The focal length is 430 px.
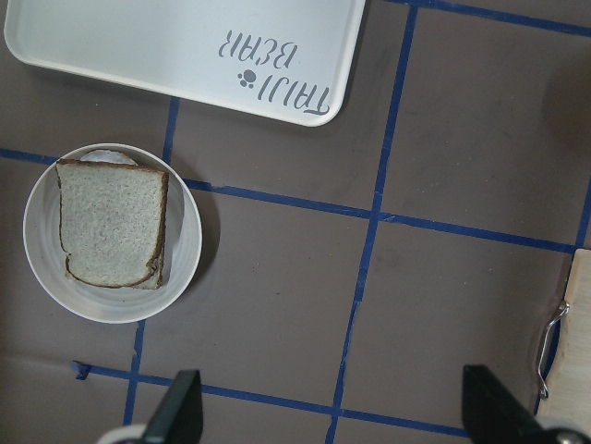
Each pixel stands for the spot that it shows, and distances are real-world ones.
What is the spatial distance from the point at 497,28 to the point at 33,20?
51.7cm

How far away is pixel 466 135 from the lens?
48.2 centimetres

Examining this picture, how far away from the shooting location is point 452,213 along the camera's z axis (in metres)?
0.490

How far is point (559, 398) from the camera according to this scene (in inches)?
19.49

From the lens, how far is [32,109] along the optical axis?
48.9 centimetres

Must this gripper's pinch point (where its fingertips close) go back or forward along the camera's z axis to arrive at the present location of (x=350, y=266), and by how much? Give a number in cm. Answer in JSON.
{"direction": "forward", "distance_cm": 33.8}

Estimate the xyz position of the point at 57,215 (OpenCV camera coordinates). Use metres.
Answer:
(-0.283, -0.005, 0.496)

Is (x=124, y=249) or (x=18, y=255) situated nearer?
(x=124, y=249)

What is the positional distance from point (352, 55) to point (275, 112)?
0.343ft

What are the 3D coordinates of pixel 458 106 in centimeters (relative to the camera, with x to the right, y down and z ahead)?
(17.7, -12.6, 47.9)

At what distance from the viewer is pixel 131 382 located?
51.7cm

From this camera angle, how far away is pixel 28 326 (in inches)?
20.22

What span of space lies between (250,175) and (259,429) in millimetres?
307

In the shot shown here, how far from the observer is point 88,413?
20.51 inches

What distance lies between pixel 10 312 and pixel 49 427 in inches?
5.94

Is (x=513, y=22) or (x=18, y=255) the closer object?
(x=513, y=22)

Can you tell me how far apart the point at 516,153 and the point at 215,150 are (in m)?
0.342

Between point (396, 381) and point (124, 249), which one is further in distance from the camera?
point (396, 381)

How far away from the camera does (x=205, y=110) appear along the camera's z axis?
484mm

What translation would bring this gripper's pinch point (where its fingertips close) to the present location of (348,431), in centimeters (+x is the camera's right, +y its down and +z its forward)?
(4.7, 19.7, 35.7)

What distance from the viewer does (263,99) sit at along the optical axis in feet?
1.574

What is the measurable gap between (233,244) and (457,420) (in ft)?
1.122

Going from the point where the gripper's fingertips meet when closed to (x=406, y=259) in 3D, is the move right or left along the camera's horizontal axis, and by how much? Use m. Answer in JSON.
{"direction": "right", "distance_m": 0.112}

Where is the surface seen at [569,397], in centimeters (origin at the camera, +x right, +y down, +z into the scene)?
(31.3, 20.8, 49.4)

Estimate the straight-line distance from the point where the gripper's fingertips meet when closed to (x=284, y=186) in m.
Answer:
0.347
